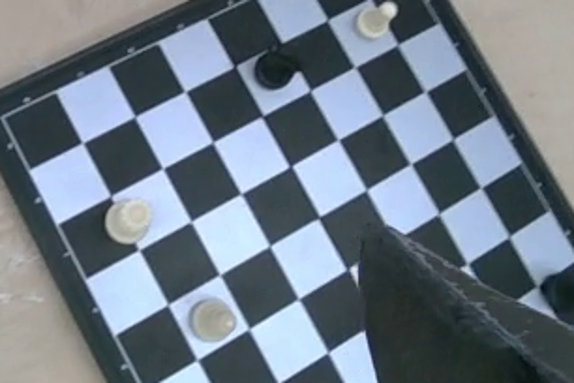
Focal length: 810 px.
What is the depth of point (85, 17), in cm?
51.9
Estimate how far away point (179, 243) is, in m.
0.476
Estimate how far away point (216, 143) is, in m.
0.493
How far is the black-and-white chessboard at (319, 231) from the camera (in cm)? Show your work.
True size ≈ 31.0 cm
Endpoints: (92, 349), (519, 129)
Apparent size = √((519 - 92)² + (349 - 129)²) = 480 px
Depth = focal length · true size / apparent size = 810 · 31.0 / 480 = 52.3 cm
